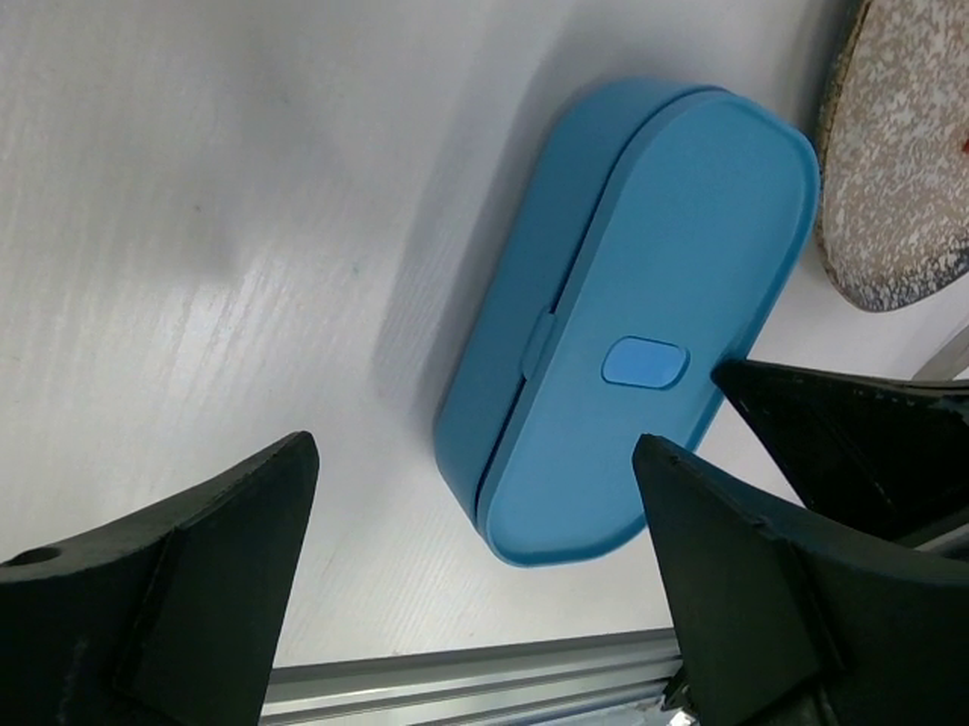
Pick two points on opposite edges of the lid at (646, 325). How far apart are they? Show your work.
Actual size ≈ 18.6 cm
Edges: (524, 564), (759, 108)
Size in the image = √((759 - 524)² + (564 - 108)²) = 513 px
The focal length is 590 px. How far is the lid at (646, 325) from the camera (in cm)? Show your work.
Distance = focal length × actual size / size in the image = 590 × 18.6 / 513 = 21.4 cm
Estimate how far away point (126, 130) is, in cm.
15.1
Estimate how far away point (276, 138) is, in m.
0.169
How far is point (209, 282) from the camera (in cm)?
18.0
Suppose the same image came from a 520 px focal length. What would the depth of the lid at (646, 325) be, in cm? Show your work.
Distance = focal length × actual size / size in the image = 520 × 18.6 / 513 = 18.9 cm
